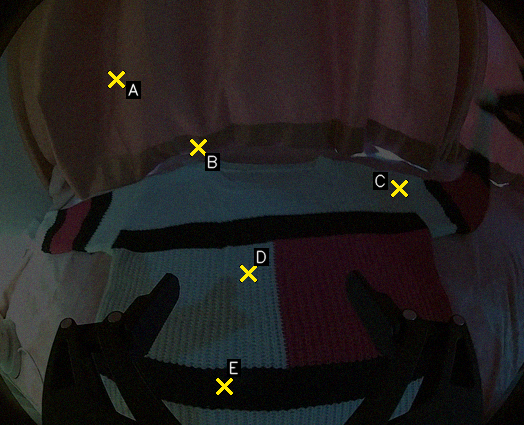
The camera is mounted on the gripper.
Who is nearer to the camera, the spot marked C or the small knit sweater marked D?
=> small knit sweater marked D
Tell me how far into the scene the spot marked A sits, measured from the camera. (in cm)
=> 24.3
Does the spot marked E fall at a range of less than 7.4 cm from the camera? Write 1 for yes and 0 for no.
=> 0
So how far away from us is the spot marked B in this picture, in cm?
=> 41.6
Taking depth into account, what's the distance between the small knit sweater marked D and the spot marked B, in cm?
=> 30.5
